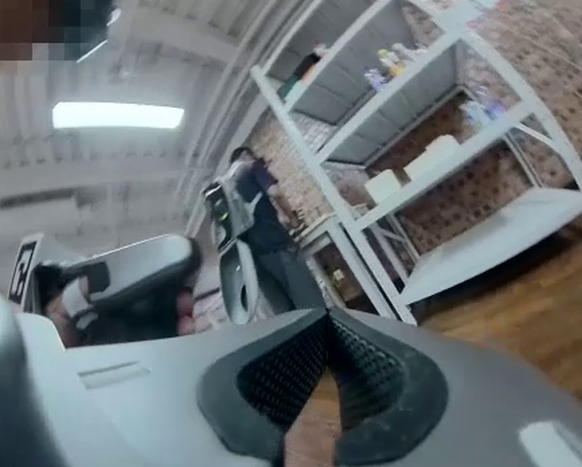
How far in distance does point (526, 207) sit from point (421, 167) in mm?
565

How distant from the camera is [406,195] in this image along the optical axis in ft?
2.418

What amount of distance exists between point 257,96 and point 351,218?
208.1 centimetres

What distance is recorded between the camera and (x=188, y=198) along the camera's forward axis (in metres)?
3.342

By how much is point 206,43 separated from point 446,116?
1950 millimetres

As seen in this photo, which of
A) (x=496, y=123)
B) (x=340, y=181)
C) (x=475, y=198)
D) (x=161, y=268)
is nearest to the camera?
(x=161, y=268)

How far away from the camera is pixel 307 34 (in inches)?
38.67

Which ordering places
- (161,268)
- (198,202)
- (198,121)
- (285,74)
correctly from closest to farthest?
(161,268), (285,74), (198,121), (198,202)

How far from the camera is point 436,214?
3.662ft

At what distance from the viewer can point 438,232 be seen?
1123 millimetres

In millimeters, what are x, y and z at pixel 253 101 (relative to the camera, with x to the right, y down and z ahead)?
(-512, -1566, 2215)

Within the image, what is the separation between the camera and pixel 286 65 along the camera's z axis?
118.6 cm

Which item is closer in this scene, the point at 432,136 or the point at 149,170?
the point at 432,136

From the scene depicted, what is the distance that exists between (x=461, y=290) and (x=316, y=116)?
4.593 ft

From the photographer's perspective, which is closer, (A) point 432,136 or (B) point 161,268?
(B) point 161,268

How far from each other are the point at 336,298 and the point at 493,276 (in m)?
1.335

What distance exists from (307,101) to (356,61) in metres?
0.389

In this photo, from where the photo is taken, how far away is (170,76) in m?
1.663

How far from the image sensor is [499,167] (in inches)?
29.82

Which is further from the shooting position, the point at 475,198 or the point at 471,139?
the point at 475,198

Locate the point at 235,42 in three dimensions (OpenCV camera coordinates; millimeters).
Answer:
(-603, -1722, 1459)

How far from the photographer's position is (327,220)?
1116 mm

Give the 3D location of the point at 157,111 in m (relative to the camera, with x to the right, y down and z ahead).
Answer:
(-1.240, -1.044, 1.557)
